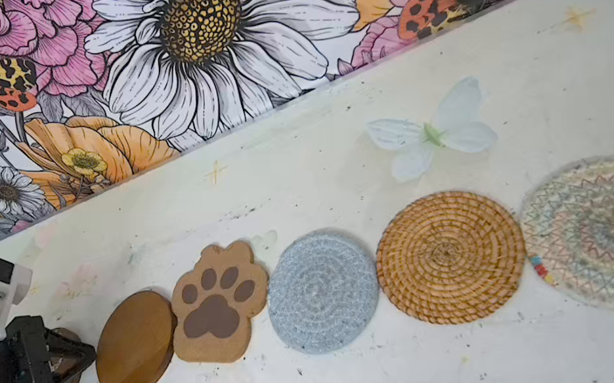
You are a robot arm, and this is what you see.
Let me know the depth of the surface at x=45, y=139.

around 22.9 inches

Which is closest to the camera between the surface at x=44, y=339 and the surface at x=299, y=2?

the surface at x=44, y=339

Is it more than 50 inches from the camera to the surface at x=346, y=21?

nope

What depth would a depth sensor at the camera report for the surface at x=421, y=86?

around 18.6 inches

